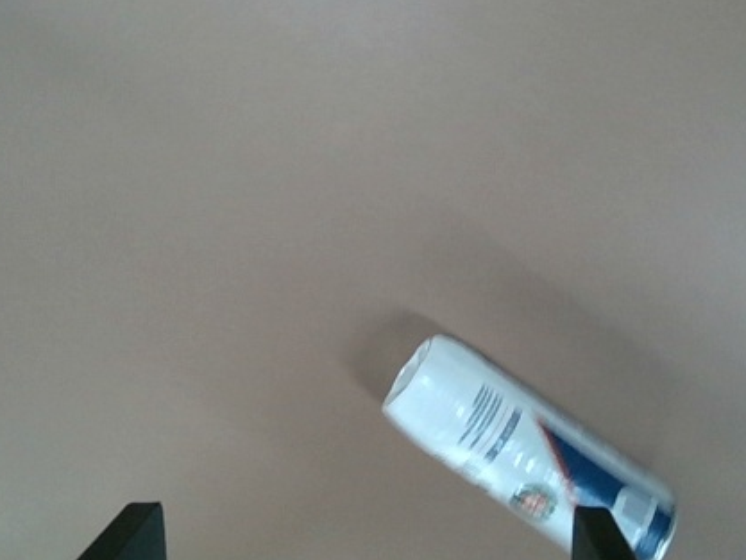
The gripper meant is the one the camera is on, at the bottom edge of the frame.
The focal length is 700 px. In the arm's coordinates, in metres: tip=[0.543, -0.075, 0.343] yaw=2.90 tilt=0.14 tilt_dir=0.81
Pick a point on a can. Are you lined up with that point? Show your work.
Can: pixel (464, 410)
Going straight down, the gripper lands at: (431, 268)
Error right in the picture ≈ 0.024 m
Error up in the picture ≈ -0.081 m
Picture right, in the arm's axes = (cos(yaw), sin(yaw)) = (cos(2.90), sin(2.90)) = (-0.971, 0.239)
Picture up, in the arm's axes = (-sin(yaw), cos(yaw)) = (-0.239, -0.971)
Move = error right * picture right + error up * picture up = 0.024 * (-0.971, 0.239) + (-0.081) * (-0.239, -0.971) = (-0.004, 0.084) m
Target = tip + move = (0.543, -0.075) + (-0.004, 0.084) = (0.539, 0.009) m
Length of the move = sqrt((-0.004)^2 + 0.084^2) = 0.084 m
Lined up (within 0.02 m)? 0.084 >= 0.02, so no
